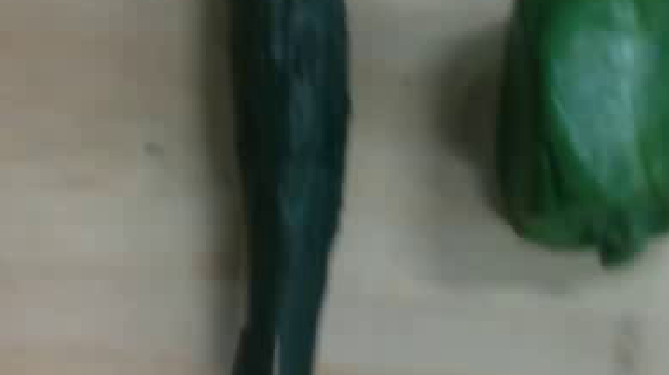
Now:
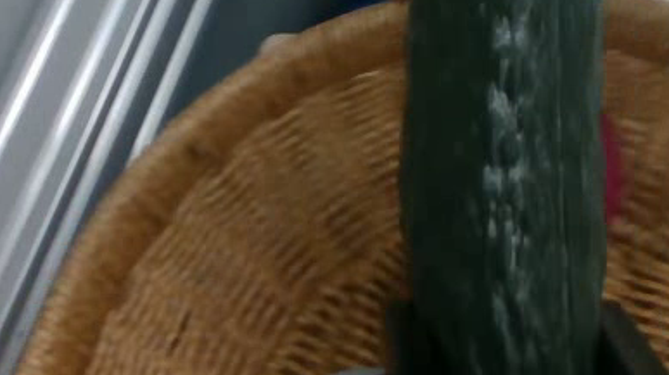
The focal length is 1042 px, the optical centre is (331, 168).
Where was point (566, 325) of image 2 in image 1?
moved
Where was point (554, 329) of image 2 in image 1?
moved
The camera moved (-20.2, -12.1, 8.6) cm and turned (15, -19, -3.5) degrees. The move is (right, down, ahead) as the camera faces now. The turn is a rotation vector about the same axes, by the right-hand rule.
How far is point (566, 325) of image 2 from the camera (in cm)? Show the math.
Match in image 1: it moved, so can't triangulate
Depth by eye ~ 15.3 cm
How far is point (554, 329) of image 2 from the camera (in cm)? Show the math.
Match in image 1: it moved, so can't triangulate
Depth by eye ~ 15.1 cm
